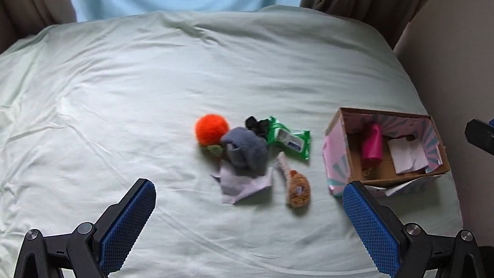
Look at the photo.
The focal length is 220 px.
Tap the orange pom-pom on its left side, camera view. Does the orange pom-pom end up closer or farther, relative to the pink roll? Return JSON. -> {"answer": "closer"}
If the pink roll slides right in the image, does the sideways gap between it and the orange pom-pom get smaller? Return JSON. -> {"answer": "no"}
